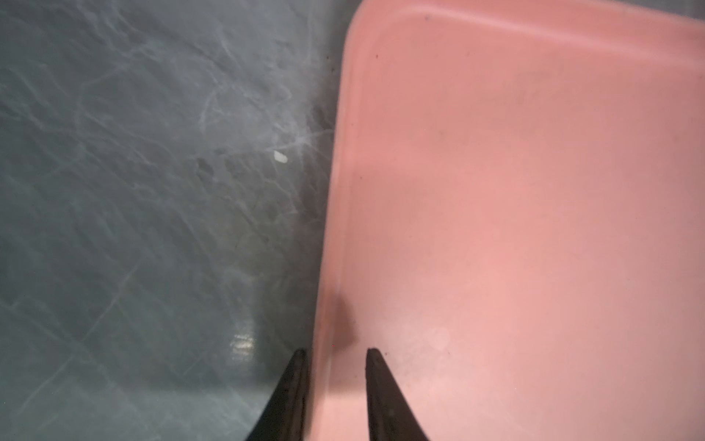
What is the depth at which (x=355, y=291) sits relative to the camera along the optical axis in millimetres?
106

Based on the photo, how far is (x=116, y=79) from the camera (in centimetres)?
9.5

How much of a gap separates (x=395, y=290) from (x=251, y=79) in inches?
3.96

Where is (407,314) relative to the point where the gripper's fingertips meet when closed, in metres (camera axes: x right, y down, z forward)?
(0.031, -0.014, 0.013)

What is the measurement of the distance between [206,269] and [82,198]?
0.176 feet

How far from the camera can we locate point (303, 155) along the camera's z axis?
10.3cm

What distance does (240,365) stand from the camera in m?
0.107

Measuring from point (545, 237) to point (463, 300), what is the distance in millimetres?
44

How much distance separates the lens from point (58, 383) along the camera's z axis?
0.332 ft

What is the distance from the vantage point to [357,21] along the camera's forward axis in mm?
99

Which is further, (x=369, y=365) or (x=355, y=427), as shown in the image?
(x=355, y=427)

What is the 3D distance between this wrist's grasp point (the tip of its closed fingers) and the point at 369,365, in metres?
0.016

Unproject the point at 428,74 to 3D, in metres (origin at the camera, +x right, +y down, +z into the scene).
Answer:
(0.037, -0.056, 0.100)

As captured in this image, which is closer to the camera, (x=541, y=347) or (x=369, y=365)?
(x=369, y=365)

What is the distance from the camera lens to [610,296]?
0.111 metres

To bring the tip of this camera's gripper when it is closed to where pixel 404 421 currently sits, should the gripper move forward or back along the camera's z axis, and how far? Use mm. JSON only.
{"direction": "back", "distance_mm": 33}

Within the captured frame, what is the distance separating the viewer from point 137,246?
0.328 ft

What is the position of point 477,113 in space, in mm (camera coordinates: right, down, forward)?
(58, -42, 102)

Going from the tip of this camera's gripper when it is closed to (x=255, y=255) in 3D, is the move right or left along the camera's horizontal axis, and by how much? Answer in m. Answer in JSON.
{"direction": "left", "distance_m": 0.034}

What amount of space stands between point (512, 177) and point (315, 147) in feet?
0.277

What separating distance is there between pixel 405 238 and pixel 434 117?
0.158 ft

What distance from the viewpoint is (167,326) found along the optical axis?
103 mm

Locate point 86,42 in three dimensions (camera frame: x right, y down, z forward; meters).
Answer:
(-0.095, -0.064, 0.093)

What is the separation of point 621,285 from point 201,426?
0.195 metres
